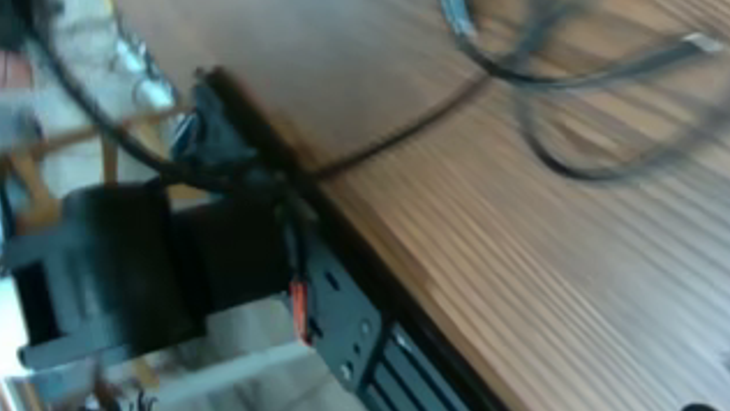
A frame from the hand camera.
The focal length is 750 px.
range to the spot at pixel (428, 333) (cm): 40.4
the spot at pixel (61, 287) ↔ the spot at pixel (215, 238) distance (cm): 8.2
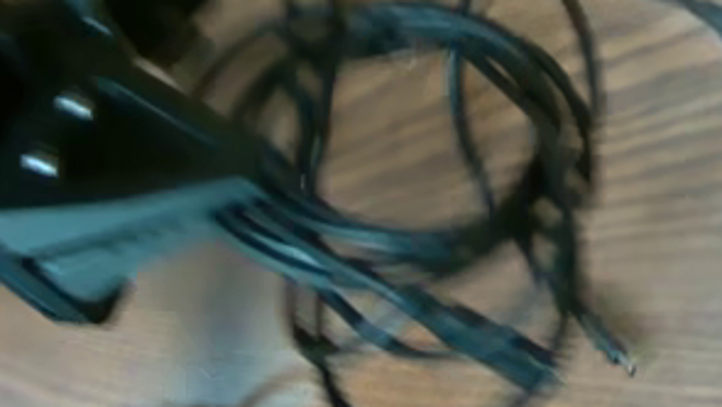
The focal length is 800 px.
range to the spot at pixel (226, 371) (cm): 50.4
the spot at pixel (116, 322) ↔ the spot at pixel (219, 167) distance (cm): 40.7
